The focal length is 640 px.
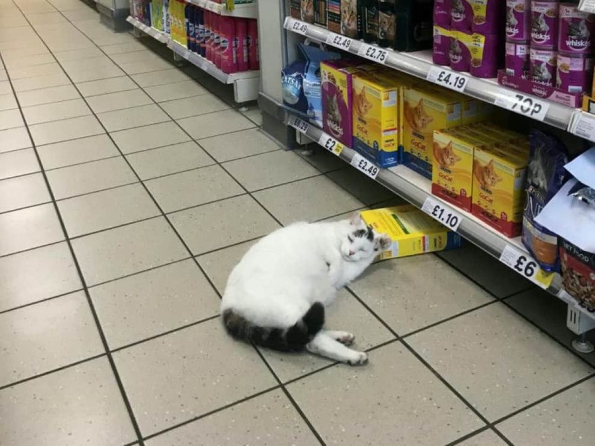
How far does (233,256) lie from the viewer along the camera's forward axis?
8.45 feet

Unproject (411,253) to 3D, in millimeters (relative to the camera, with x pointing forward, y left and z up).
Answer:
(2518, -446, -120)

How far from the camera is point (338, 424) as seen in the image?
175 cm

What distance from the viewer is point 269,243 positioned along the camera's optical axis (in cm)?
222

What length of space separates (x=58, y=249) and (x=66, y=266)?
17 centimetres

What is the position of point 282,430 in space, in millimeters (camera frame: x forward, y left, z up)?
(1745, 40, -564)

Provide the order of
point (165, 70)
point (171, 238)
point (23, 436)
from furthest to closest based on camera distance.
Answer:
1. point (165, 70)
2. point (171, 238)
3. point (23, 436)

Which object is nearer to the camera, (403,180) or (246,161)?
(403,180)

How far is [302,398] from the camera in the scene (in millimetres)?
1850

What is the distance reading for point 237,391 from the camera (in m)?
1.89

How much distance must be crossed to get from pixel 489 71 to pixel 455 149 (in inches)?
12.3

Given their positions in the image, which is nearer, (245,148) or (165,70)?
(245,148)

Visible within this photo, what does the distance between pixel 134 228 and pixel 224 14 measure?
1.70m

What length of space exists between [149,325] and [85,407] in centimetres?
40

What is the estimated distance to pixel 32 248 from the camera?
9.01ft

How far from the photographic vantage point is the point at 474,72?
81.8 inches

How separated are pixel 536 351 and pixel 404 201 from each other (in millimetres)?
1125

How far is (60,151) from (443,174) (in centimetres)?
240

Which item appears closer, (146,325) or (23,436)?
(23,436)

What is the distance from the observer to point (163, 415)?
1.82 meters

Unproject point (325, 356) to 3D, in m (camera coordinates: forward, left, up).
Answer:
(1.99, -0.09, -0.41)

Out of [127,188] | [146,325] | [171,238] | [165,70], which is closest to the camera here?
[146,325]

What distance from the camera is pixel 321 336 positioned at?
1.99m
